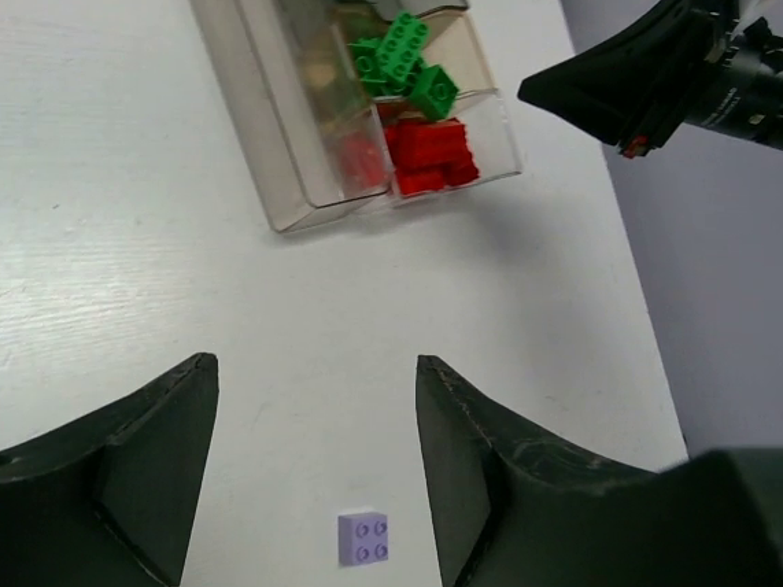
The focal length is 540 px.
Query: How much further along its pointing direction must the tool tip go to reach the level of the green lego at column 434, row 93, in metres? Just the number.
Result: 0.335
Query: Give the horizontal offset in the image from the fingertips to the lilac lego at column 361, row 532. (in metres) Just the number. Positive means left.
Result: -0.025
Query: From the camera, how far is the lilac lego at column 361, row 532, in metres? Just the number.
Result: 0.385
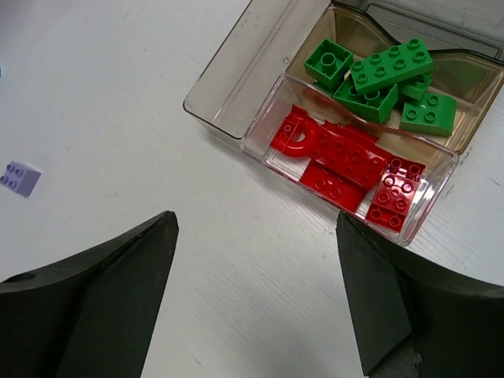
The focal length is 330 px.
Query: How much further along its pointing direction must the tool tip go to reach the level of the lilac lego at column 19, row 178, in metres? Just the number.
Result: 0.175
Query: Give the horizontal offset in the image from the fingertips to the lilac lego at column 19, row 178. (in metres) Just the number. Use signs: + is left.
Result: 0.302
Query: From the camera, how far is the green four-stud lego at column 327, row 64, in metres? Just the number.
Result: 0.298
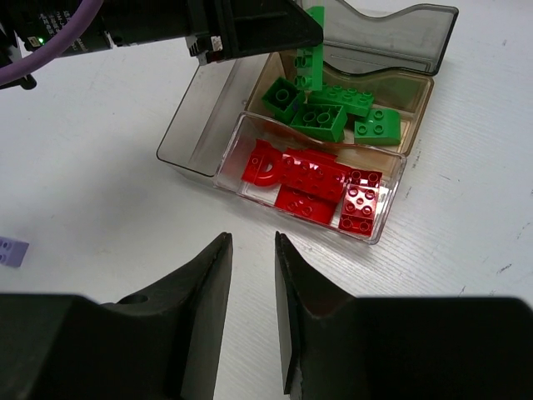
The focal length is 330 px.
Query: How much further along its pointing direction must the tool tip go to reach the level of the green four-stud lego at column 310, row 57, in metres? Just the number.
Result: 0.180
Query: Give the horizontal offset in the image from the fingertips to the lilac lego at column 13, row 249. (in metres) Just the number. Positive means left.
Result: 0.316
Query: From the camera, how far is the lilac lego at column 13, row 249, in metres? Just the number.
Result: 0.409
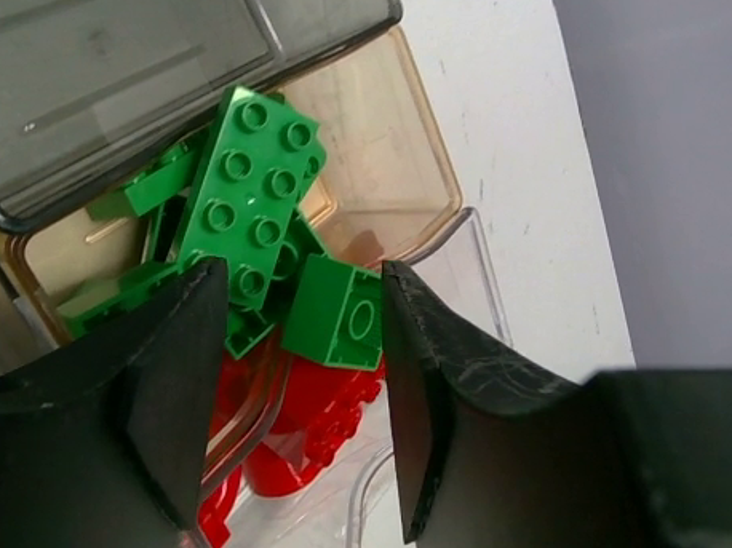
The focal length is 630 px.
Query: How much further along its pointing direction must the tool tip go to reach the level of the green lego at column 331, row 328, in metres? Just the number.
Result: 0.011
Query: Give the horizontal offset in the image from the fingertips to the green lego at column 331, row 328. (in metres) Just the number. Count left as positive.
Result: -0.007
